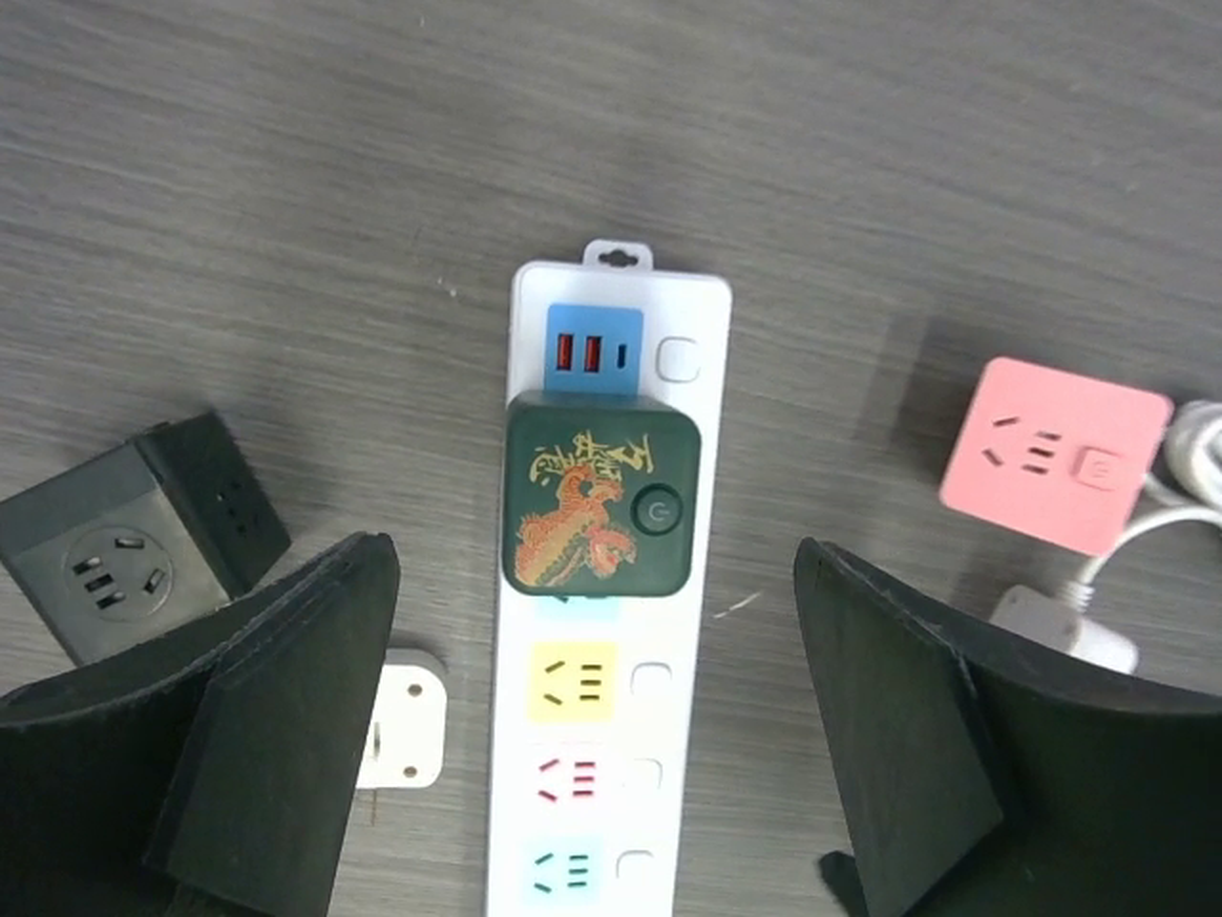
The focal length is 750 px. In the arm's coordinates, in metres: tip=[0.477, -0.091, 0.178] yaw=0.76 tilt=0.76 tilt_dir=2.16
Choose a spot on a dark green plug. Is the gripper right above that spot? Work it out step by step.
Dark green plug: pixel (600, 469)
Where the gripper would land: (561, 496)
Gap right in the picture ≈ 0.011 m
Gap up in the picture ≈ 0.009 m
Picture right, in the arm's axes = (cos(yaw), sin(yaw)) = (cos(0.76), sin(0.76)) = (0.725, 0.689)
Picture up, in the arm's axes = (-sin(yaw), cos(yaw)) = (-0.689, 0.725)
Move = gap right × picture right + gap up × picture up = 0.011 × (0.725, 0.689) + 0.009 × (-0.689, 0.725) = (0.002, 0.014) m
Goal = tip + move = (0.477, -0.091) + (0.002, 0.014) = (0.479, -0.077) m
Length of the move = √(0.002² + 0.014²) = 0.014 m
Lined up (within 0.02 m)? 0.014 < 0.02, so yes
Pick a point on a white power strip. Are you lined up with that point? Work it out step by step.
White power strip: pixel (587, 774)
Where the gripper would land: (561, 496)
Gap right in the picture ≈ 0.015 m
Gap up in the picture ≈ -0.123 m
Picture right, in the arm's axes = (cos(yaw), sin(yaw)) = (cos(0.76), sin(0.76)) = (0.725, 0.689)
Picture up, in the arm's axes = (-sin(yaw), cos(yaw)) = (-0.689, 0.725)
Move = gap right × picture right + gap up × picture up = 0.015 × (0.725, 0.689) + (-0.123) × (-0.689, 0.725) = (0.096, -0.079) m
Goal = tip + move = (0.477, -0.091) + (0.096, -0.079) = (0.573, -0.170) m
Length of the move = √(0.096² + (-0.079)²) = 0.124 m
Lined up (within 0.02 m)? 0.124 ≥ 0.02, so no
